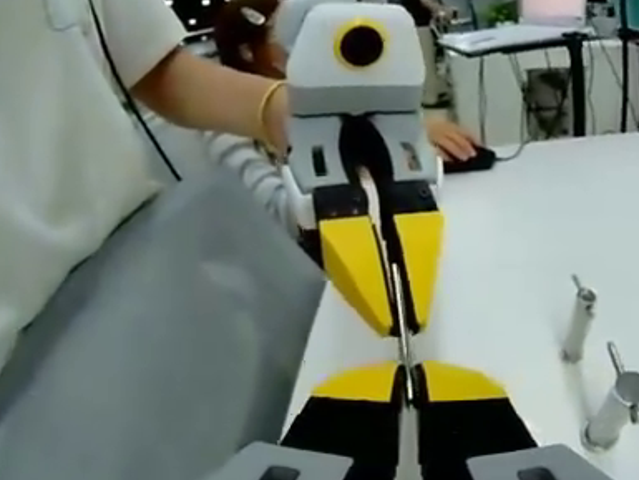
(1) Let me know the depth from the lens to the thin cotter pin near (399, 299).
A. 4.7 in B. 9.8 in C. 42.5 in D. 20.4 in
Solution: A
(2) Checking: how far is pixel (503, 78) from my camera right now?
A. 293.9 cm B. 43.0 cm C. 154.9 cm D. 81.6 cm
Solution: C
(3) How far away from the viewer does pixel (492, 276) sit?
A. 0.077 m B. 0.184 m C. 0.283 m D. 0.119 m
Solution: C
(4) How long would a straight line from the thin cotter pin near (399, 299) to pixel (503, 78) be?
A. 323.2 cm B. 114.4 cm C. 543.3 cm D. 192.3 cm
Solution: D
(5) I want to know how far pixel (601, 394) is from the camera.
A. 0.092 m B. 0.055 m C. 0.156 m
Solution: C
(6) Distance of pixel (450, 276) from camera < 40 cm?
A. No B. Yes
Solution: B
